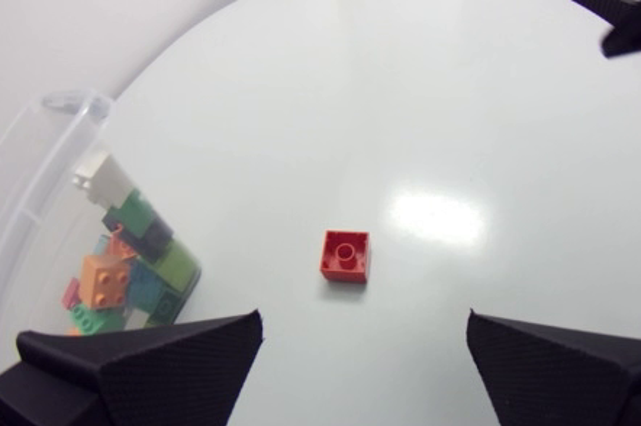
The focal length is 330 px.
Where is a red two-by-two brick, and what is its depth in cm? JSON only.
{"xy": [342, 265], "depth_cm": 23.5}
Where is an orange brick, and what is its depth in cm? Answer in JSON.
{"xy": [105, 270], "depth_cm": 15.9}
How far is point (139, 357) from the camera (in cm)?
5.1
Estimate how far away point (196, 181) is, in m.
0.308
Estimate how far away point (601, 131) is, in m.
0.289
